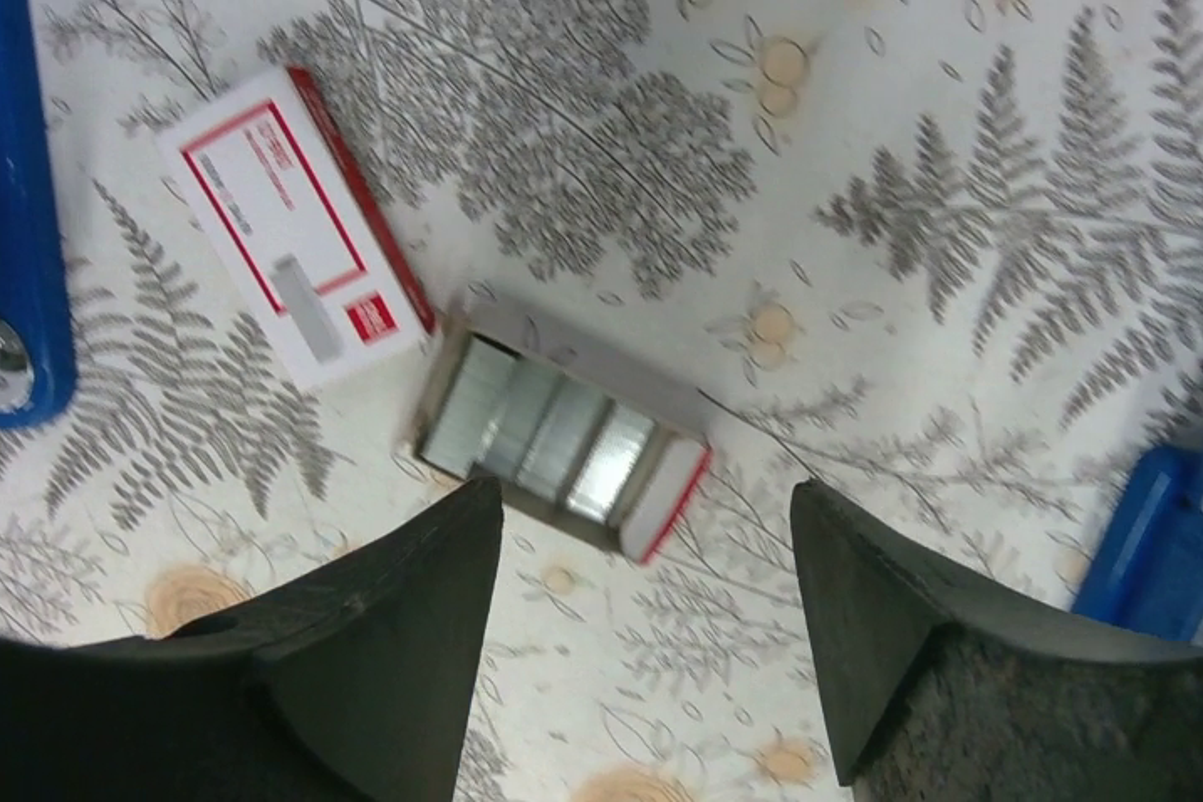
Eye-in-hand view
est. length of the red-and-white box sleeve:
6.8 cm.
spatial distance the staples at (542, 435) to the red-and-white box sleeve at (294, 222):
7.8 cm.
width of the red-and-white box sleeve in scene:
4.0 cm.
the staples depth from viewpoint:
18.8 cm.
